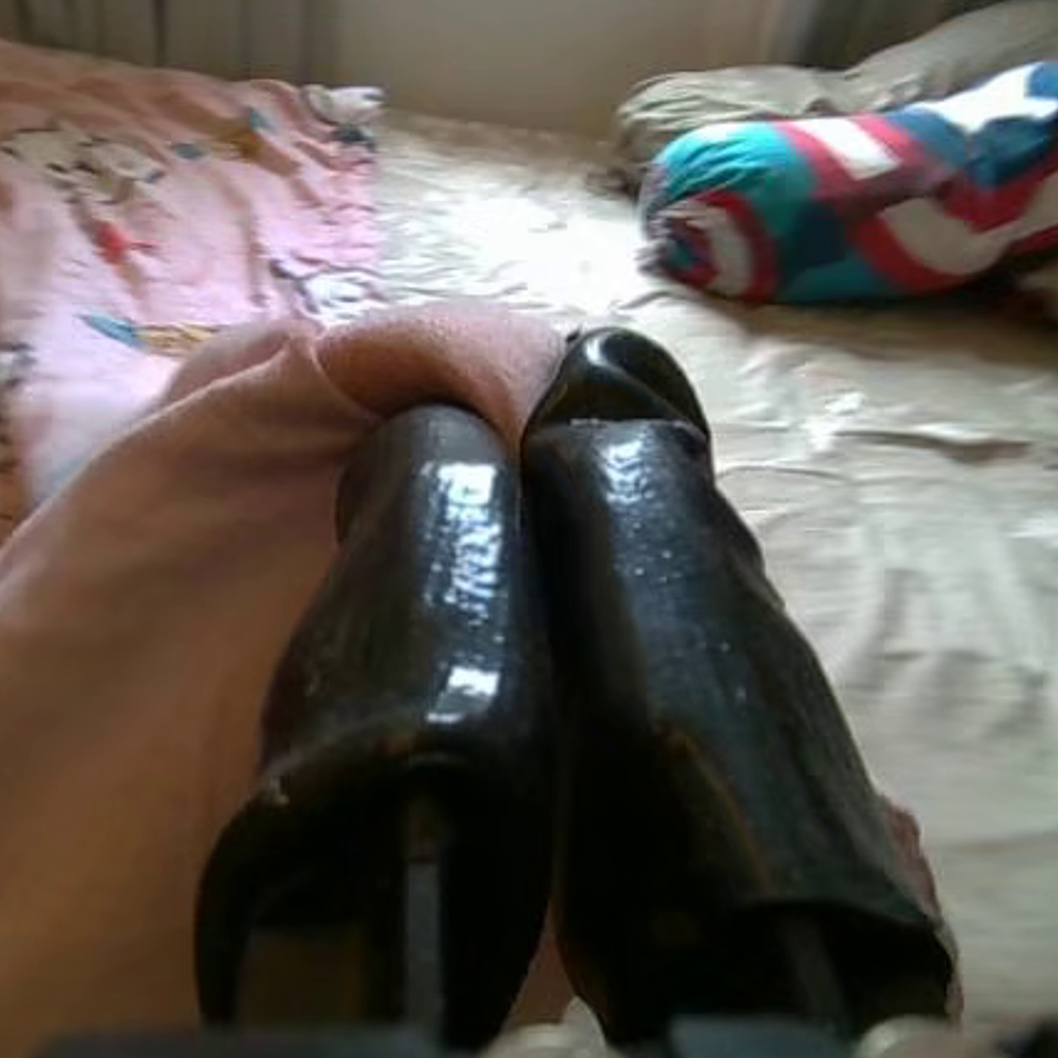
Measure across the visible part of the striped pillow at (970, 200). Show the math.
Real size ≈ 21.2 cm
Opposite edges: (954, 94), (981, 273)
Apparent size = sqrt((981 - 954)^2 + (273 - 94)^2) = 181 px
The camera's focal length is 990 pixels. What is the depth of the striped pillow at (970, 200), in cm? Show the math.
Distance from the camera = focal length * real size / apparent size = 990 * 21.2 / 181 = 116.0 cm
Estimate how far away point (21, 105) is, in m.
1.122
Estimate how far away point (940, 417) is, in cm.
100.8
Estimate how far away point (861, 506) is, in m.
0.852
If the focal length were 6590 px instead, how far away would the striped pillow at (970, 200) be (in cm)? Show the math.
Distance from the camera = focal length * real size / apparent size = 6590 * 21.2 / 181 = 771.9 cm
